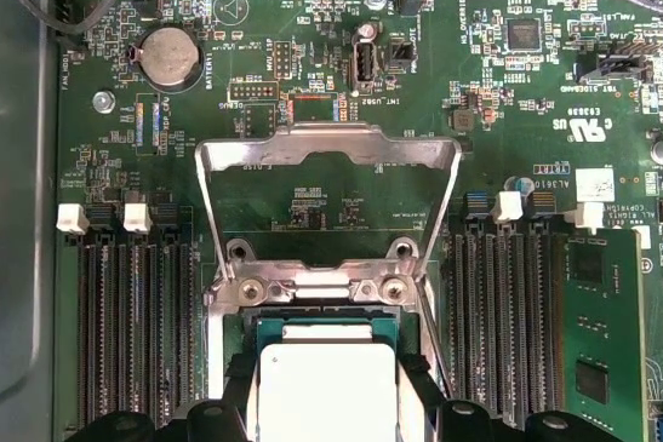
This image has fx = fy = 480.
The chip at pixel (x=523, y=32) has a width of 11 mm.
